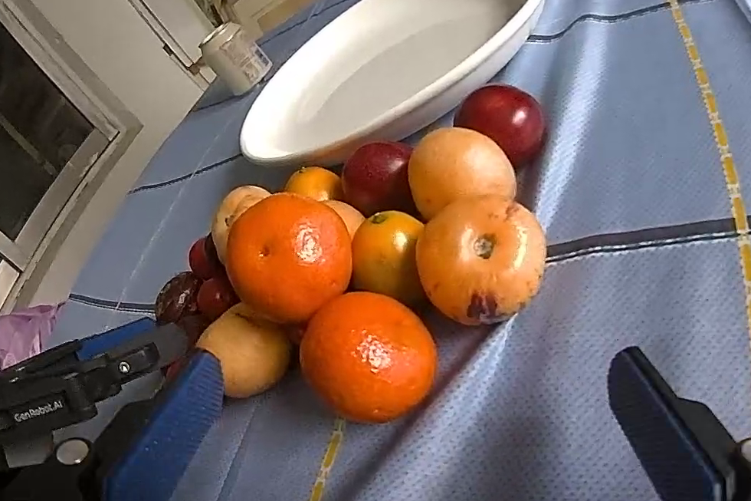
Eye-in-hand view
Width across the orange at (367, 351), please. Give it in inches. 1.8 in.
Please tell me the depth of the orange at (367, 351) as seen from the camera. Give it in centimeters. 14.2 cm.
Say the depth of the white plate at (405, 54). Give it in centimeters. 35.9 cm.
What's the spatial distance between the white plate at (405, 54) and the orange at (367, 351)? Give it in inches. 10.9 in.
